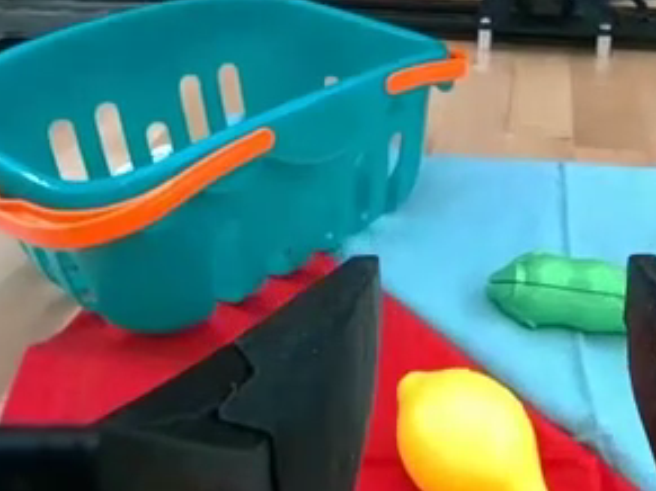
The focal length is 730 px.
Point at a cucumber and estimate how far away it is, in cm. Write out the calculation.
Pixel: (555, 291)
Edge pixels: (554, 325), (559, 255)
Span in the image = sqrt((559 - 554)^2 + (325 - 255)^2) = 70 px
Physical span: about 3.0 cm
Depth = focal length * physical span / span in the image = 730 * 3.0 / 70 = 31.3 cm
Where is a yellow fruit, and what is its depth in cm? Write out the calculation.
Pixel: (465, 429)
Edge pixels: (397, 447), (535, 447)
Span in the image = 535 - 397 = 138 px
Physical span: about 4.5 cm
Depth = focal length * physical span / span in the image = 730 * 4.5 / 138 = 23.8 cm
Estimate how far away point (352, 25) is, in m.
0.427
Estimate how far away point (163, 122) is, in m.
0.421
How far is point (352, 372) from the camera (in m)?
0.084
